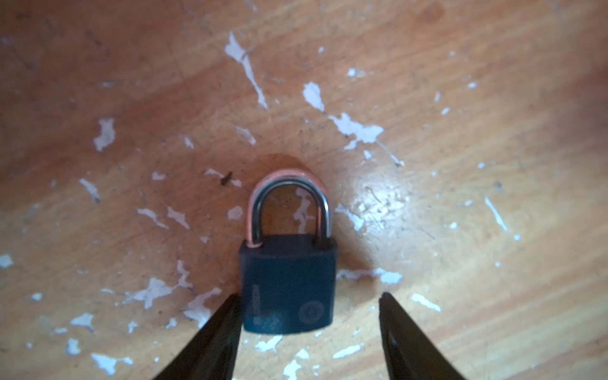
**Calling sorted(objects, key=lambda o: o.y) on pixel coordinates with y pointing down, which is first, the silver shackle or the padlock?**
the silver shackle

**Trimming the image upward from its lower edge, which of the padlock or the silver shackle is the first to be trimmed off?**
the padlock

